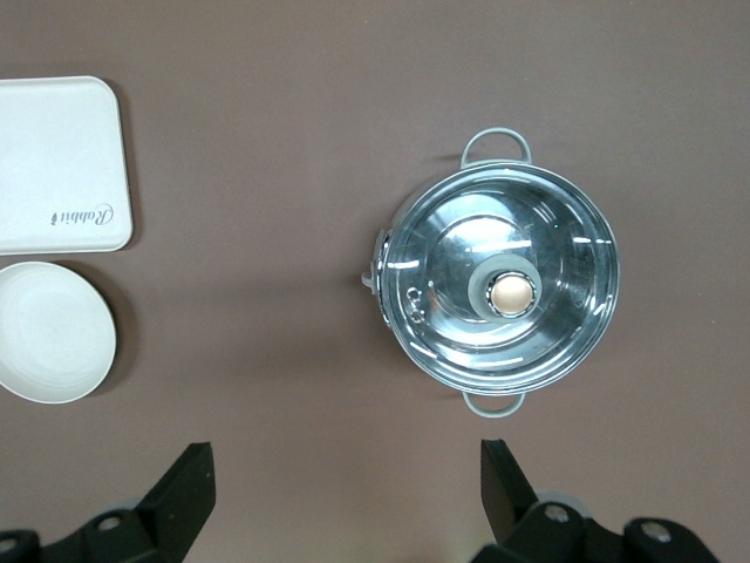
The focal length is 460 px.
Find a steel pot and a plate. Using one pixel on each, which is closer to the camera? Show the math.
Steel pot: pixel (493, 278), depth: about 41.9 cm
Plate: pixel (59, 337), depth: about 62.9 cm
Compare the depths: 41.9 < 62.9
Closer to the camera: steel pot
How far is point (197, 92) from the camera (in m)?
0.57
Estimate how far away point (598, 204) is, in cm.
57.2
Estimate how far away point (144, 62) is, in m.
0.56
